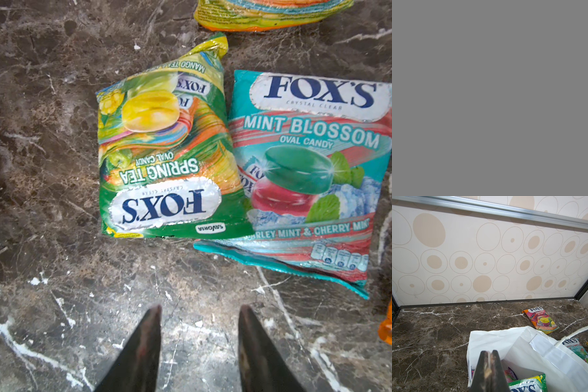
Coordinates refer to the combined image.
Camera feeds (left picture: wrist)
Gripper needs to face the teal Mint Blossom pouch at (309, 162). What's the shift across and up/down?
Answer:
0.082 meters to the right, 0.035 meters up
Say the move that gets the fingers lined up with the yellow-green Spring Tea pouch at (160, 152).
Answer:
0.028 meters to the left, 0.037 meters up
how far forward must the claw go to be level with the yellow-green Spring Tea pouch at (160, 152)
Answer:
~0.106 meters
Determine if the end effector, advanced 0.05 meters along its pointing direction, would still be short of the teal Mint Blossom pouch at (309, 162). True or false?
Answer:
true
